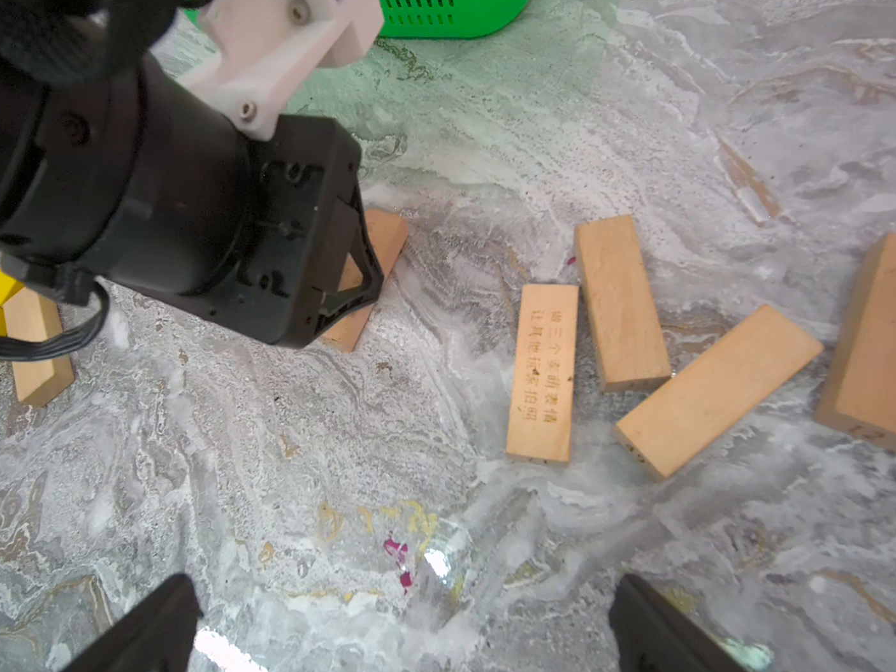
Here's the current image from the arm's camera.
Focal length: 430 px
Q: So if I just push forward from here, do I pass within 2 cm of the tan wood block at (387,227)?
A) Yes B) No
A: B)
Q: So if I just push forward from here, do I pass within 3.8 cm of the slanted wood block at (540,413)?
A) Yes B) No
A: B)
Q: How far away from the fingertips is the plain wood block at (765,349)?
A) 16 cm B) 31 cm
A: A)
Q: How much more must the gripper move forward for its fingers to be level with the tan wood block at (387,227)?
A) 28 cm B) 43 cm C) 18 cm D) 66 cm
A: C)
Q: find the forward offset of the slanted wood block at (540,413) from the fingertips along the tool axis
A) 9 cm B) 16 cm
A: A)
